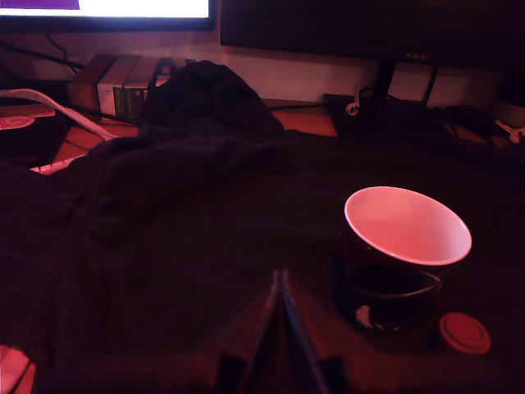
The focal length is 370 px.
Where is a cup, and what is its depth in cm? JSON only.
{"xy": [402, 238], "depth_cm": 29.0}
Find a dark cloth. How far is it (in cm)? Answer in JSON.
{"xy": [135, 249], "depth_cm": 30.2}
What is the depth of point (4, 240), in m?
0.30
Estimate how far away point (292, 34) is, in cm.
51.1
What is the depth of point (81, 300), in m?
0.26
